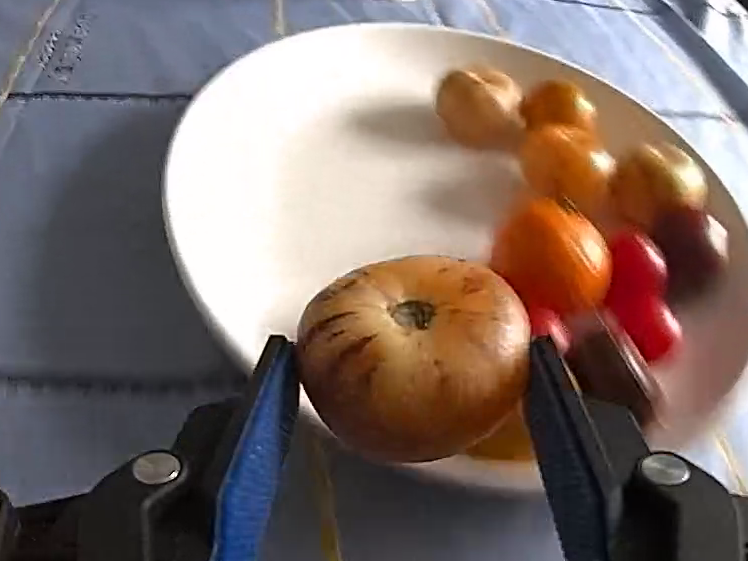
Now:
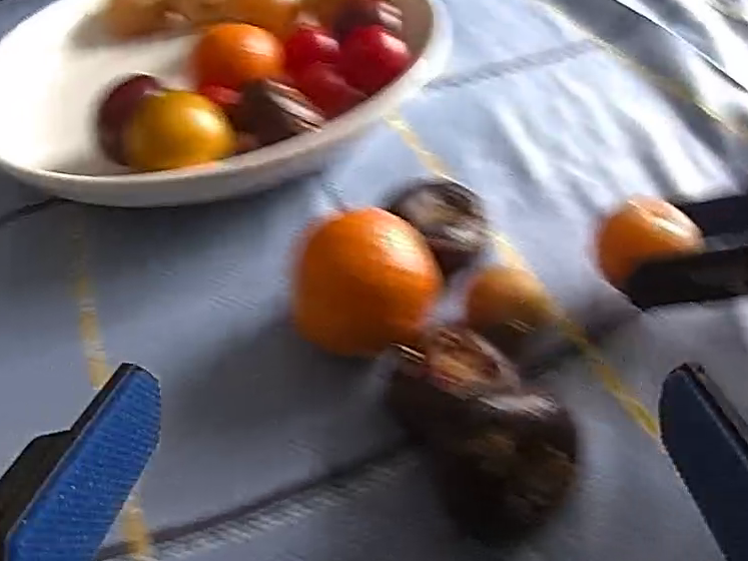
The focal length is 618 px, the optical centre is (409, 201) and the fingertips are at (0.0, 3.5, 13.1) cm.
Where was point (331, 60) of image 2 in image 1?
[664, 296]
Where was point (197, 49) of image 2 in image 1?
[500, 217]
